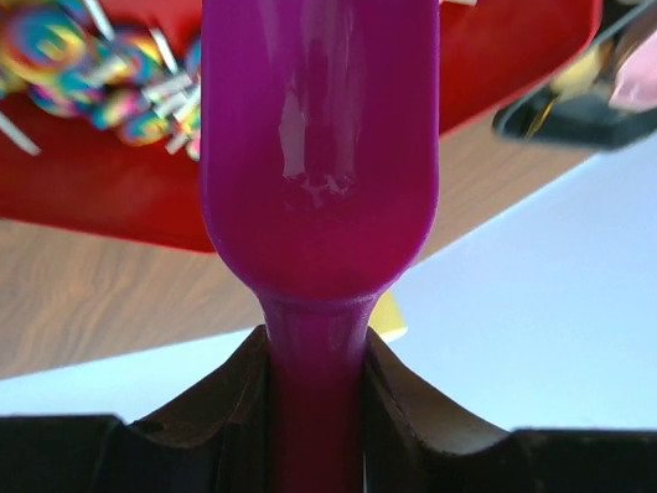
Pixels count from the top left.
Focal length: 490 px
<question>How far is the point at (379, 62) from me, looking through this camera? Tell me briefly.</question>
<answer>Depth: 102 millimetres.</answer>
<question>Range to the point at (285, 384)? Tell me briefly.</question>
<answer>Maybe 108 millimetres.</answer>
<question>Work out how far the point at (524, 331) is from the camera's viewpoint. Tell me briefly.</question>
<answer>Depth: 591 millimetres.</answer>
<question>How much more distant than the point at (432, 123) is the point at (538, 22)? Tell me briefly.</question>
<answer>77 millimetres.</answer>
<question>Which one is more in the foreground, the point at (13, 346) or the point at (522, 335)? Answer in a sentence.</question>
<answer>Pretty sure it's the point at (13, 346).</answer>
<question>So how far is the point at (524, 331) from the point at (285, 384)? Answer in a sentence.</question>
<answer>I'd say 547 millimetres.</answer>
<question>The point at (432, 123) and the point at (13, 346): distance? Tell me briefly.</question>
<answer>Around 470 millimetres, point to point.</answer>
